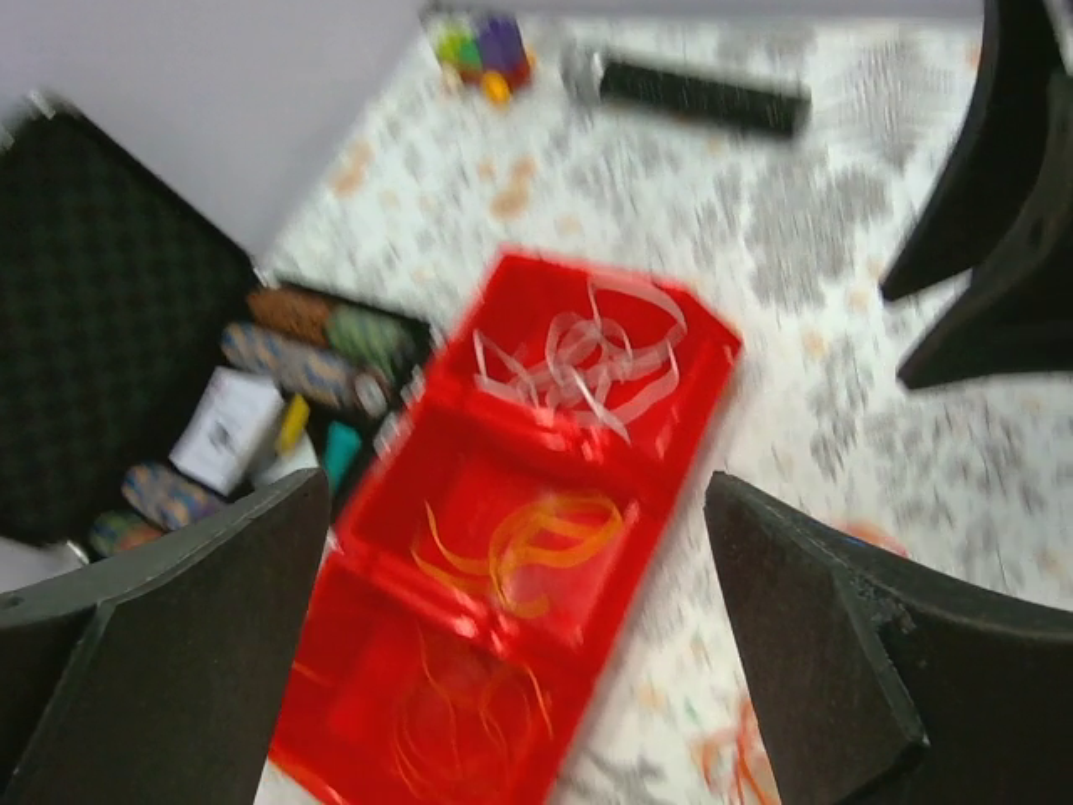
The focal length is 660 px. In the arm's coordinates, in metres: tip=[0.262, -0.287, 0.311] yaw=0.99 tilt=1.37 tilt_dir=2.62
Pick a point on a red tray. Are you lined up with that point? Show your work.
Red tray: pixel (414, 705)
Spot straight below the gripper: (658, 654)
Offset right in the picture ~ -0.161 m
Offset up in the picture ~ -0.027 m
Picture right, in the arm's axes = (cos(yaw), sin(yaw)) = (cos(0.99), sin(0.99)) = (0.549, 0.836)
Picture up, in the arm's axes = (-sin(yaw), cos(yaw)) = (-0.836, 0.549)
Move = offset right * picture right + offset up * picture up = -0.161 * (0.549, 0.836) + (-0.027) * (-0.836, 0.549) = (-0.066, -0.149) m
Target = tip + move = (0.262, -0.287) + (-0.066, -0.149) = (0.196, -0.436) m
Length of the move = sqrt((-0.066)**2 + (-0.149)**2) = 0.163 m
Lined up (within 0.02 m)? 0.163 >= 0.02, so no
